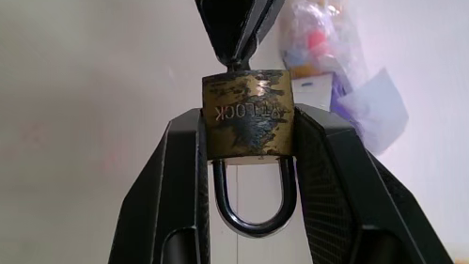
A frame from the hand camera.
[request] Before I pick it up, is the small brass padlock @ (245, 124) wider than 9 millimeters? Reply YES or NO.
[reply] YES
